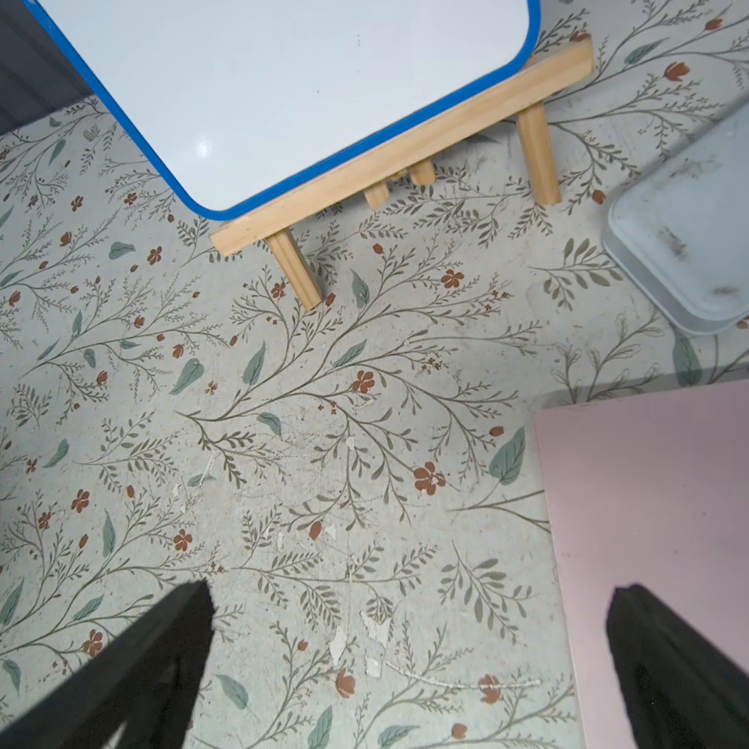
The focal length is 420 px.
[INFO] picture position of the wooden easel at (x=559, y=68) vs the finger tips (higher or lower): higher
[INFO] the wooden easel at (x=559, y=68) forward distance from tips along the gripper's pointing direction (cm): 18.8
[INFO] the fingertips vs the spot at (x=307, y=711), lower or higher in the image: higher
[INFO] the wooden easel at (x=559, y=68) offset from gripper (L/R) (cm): 7.0 to the right
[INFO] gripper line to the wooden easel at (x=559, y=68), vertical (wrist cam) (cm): 11.9 up
